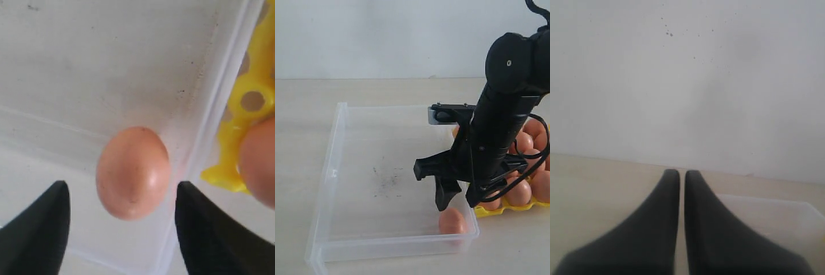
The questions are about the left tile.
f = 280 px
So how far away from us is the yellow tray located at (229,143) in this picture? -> Estimated at 0.14 metres.
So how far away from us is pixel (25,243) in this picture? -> Estimated at 0.07 metres.
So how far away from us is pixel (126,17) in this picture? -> Estimated at 0.16 metres.
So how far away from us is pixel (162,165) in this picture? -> Estimated at 0.15 metres.
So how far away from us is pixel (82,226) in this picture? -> Estimated at 0.23 metres.
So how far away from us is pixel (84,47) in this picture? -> Estimated at 0.17 metres.
